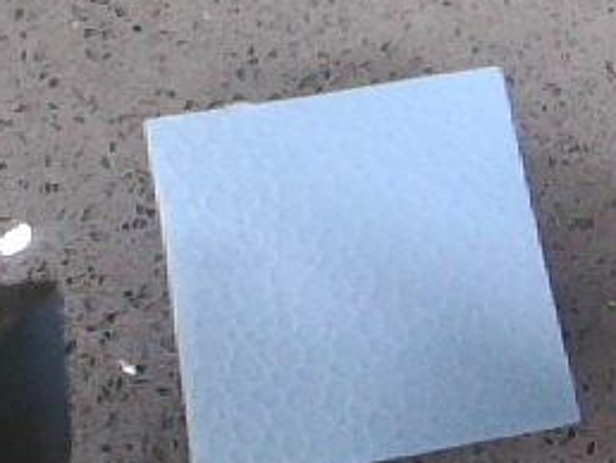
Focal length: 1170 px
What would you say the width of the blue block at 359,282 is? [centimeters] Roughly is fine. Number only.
6
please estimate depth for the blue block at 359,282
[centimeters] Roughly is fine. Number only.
18
